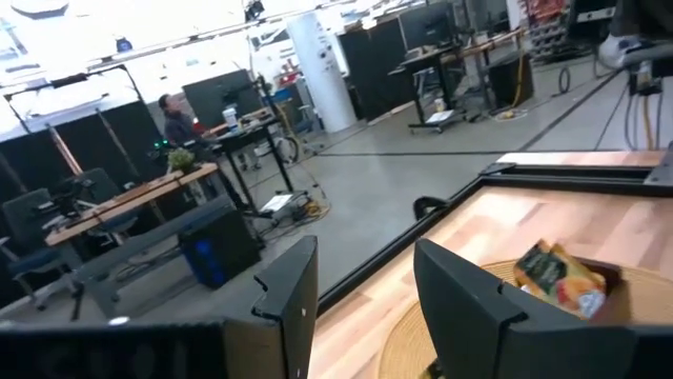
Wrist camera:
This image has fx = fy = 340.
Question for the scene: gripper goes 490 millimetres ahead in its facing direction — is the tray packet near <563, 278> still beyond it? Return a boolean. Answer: False
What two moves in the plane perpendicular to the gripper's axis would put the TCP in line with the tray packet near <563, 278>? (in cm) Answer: 22 centimetres right, 14 centimetres down.
